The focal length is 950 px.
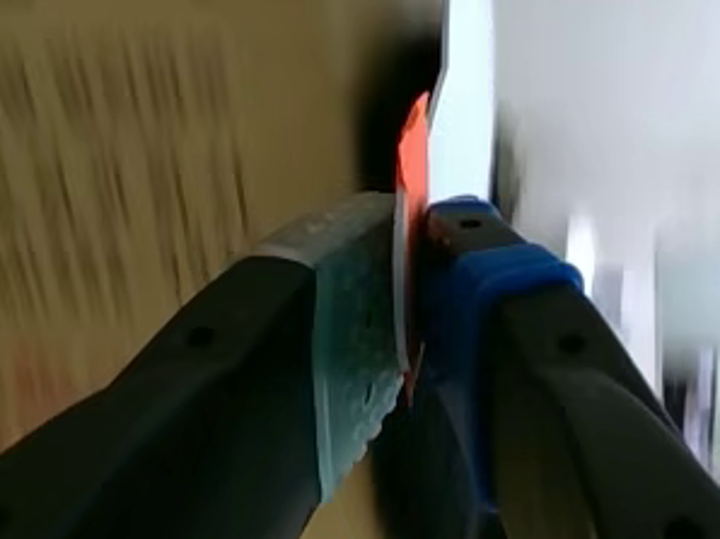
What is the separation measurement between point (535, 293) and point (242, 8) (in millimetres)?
66

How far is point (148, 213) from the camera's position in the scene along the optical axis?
160mm

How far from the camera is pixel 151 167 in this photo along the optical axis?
0.155m

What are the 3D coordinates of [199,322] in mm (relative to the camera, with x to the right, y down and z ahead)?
(-15, 5, 92)

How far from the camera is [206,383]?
0.083m

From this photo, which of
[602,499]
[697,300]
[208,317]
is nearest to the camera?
[602,499]

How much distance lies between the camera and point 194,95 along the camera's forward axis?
14.6 centimetres

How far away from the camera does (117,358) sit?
0.581 ft

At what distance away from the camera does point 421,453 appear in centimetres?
16.3

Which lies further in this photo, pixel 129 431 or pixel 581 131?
pixel 581 131

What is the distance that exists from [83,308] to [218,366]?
9.6 centimetres

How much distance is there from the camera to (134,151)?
15.5 cm

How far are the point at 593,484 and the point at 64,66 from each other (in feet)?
0.370

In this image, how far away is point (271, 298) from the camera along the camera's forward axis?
0.314 feet

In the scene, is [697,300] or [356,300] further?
[697,300]

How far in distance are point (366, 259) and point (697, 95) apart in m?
2.116

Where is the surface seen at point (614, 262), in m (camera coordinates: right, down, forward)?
(0.688, -0.019, 2.498)
